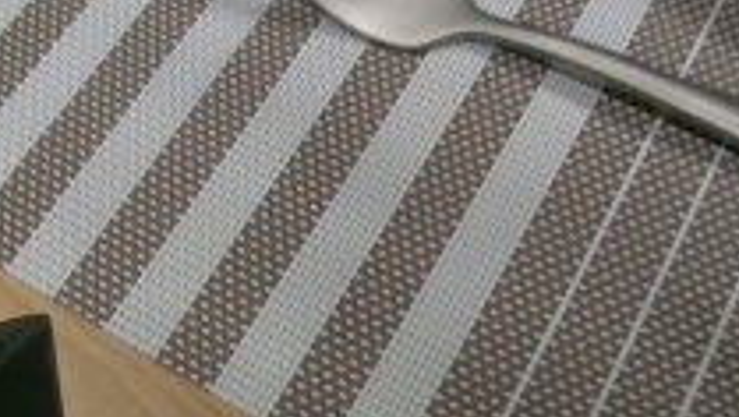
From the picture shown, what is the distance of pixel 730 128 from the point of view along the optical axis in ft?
0.471

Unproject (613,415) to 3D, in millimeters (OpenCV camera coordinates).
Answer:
(41, 35, 127)

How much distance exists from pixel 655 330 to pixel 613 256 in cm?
1.5

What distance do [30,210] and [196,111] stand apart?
0.037 meters

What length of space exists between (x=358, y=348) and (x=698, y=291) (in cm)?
6.1

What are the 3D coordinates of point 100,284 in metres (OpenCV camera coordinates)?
(-0.049, 0.014, 0.139)

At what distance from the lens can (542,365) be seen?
0.428 feet

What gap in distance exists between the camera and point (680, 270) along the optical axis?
5.39 inches

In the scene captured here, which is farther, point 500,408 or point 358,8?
point 358,8

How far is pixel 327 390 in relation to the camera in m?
0.130

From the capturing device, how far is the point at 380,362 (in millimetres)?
132

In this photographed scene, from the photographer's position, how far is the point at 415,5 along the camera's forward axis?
0.522 feet

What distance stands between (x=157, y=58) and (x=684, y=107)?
0.103 m

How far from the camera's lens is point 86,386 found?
0.432 ft

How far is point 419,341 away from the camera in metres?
0.133

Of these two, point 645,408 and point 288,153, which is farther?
point 288,153

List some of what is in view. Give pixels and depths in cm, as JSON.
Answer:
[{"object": "striped placemat", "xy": [369, 259], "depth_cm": 13.9}]
